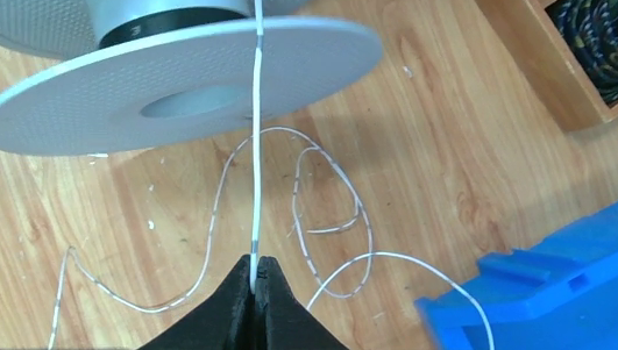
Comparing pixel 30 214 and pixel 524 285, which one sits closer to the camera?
pixel 524 285

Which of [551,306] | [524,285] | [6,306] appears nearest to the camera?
[551,306]

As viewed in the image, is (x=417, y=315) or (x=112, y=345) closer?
(x=112, y=345)

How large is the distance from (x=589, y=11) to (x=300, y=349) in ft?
1.132

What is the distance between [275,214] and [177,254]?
0.076 meters

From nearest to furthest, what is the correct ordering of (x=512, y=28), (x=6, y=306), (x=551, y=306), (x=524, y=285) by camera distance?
(x=551, y=306) < (x=524, y=285) < (x=6, y=306) < (x=512, y=28)

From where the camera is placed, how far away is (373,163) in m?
0.373

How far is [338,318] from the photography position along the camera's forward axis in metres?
0.363

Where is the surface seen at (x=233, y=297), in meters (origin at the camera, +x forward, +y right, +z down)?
(0.106, -0.016, 0.026)

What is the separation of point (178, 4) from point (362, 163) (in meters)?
0.193

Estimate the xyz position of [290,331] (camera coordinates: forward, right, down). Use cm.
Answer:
(8.6, -0.3, 2.8)

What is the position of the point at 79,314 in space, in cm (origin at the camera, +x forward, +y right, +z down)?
(34.3, -16.4, 10.0)

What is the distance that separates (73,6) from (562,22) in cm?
30.2

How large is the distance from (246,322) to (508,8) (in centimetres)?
33.7

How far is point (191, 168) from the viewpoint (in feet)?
1.176

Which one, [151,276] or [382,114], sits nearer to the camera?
[151,276]

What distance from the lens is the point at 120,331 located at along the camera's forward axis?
0.345 meters

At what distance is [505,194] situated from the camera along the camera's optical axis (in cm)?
38.3

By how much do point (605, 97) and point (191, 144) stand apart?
29.0 centimetres

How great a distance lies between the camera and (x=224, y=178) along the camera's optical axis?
0.360 m

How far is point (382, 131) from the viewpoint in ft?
1.233

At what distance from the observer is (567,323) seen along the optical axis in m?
0.379

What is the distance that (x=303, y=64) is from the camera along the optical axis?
0.685ft
